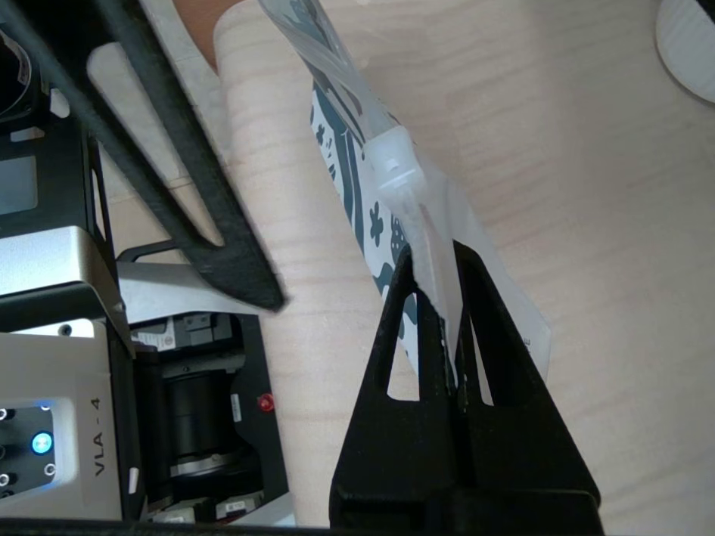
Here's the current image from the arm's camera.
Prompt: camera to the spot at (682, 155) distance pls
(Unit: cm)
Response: 23.9 cm.

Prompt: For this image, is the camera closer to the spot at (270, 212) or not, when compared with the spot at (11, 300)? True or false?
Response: True.

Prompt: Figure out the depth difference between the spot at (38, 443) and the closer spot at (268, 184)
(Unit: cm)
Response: 16.7 cm.

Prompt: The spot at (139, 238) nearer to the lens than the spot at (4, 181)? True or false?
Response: False.

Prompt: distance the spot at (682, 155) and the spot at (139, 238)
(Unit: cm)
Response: 116.7 cm.

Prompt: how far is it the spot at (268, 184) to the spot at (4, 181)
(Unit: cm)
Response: 36.2 cm.

